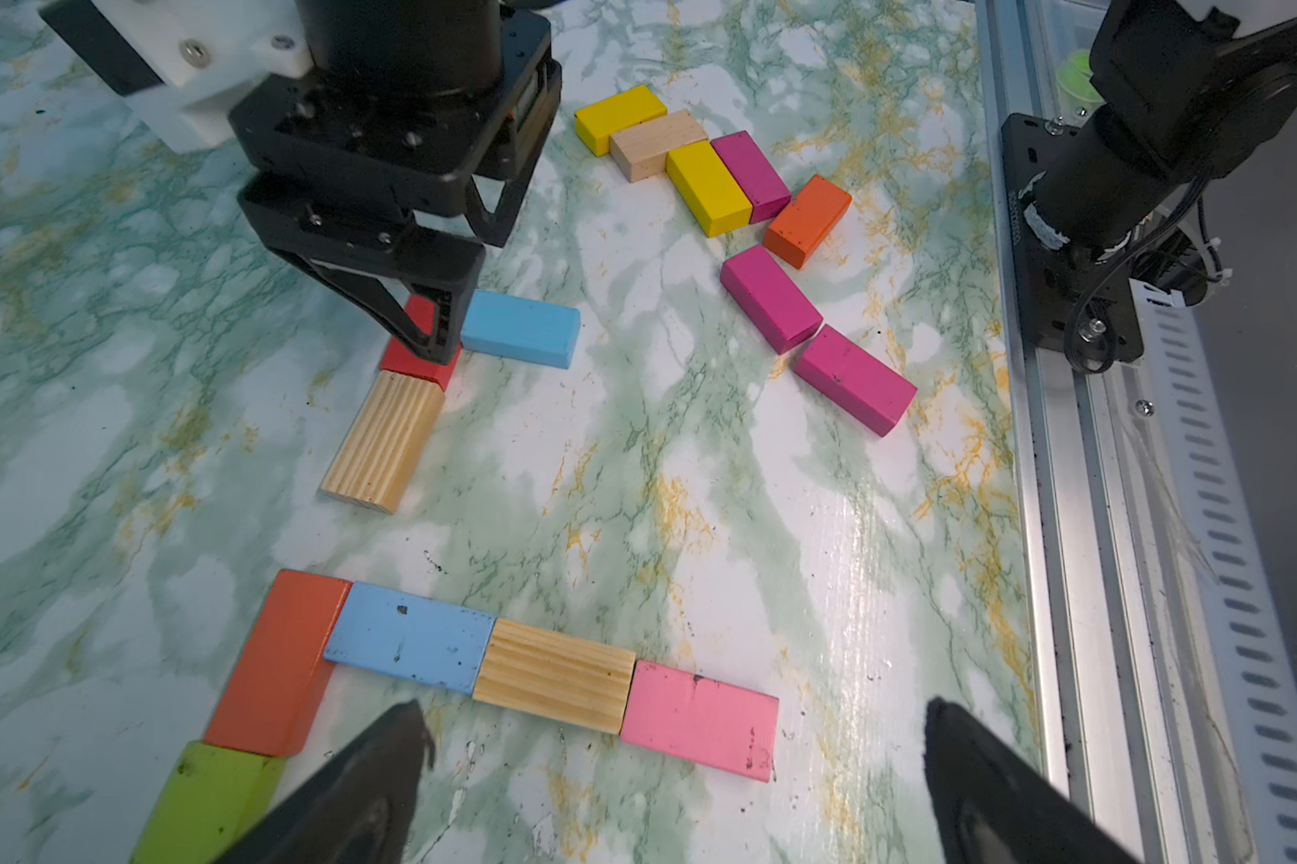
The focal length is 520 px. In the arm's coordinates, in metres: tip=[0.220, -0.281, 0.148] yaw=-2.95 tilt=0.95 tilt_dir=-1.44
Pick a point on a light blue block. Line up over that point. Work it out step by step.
Light blue block: at (415, 637)
Going straight down, the gripper lands at: (638, 727)
Gap right in the picture: about -0.090 m
Gap up in the picture: about 0.030 m
Picture right, in the arm's axes = (cos(yaw), sin(yaw)) = (cos(-2.95), sin(-2.95)) = (-0.982, -0.190)
Picture up, in the arm's axes = (-sin(yaw), cos(yaw)) = (0.190, -0.982)
Move = gap right * picture right + gap up * picture up = -0.090 * (-0.982, -0.190) + 0.030 * (0.190, -0.982) = (0.094, -0.012) m
New position = tip + move = (0.220, -0.281) + (0.094, -0.012) = (0.314, -0.293) m
Length of the move = sqrt(0.094^2 + (-0.012)^2) = 0.095 m
Lined up to begin with (within 0.02 m)? 0.095 >= 0.02, so no
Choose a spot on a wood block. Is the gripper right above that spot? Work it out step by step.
Wood block: at (559, 676)
Going straight down, the gripper lands at: (638, 727)
Gap right in the picture: about -0.031 m
Gap up in the picture: about 0.017 m
Picture right, in the arm's axes = (cos(yaw), sin(yaw)) = (cos(-2.95), sin(-2.95)) = (-0.982, -0.190)
Picture up, in the arm's axes = (-sin(yaw), cos(yaw)) = (0.190, -0.982)
Move = gap right * picture right + gap up * picture up = -0.031 * (-0.982, -0.190) + 0.017 * (0.190, -0.982) = (0.034, -0.011) m
New position = tip + move = (0.220, -0.281) + (0.034, -0.011) = (0.254, -0.292) m
Length of the move = sqrt(0.034^2 + (-0.011)^2) = 0.036 m
Lined up (within 0.02 m)? 0.036 >= 0.02, so no
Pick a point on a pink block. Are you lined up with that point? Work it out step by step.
Pink block: at (694, 719)
Going straight down, the gripper lands at: (638, 727)
Gap right in the picture: about 0.022 m
Gap up in the picture: about 0.003 m
Picture right, in the arm's axes = (cos(yaw), sin(yaw)) = (cos(-2.95), sin(-2.95)) = (-0.982, -0.190)
Picture up, in the arm's axes = (-sin(yaw), cos(yaw)) = (0.190, -0.982)
Move = gap right * picture right + gap up * picture up = 0.022 * (-0.982, -0.190) + 0.003 * (0.190, -0.982) = (-0.021, -0.007) m
New position = tip + move = (0.220, -0.281) + (-0.021, -0.007) = (0.199, -0.288) m
Length of the move = sqrt((-0.021)^2 + (-0.007)^2) = 0.022 m
Lined up (within 0.02 m)? 0.022 >= 0.02, so no
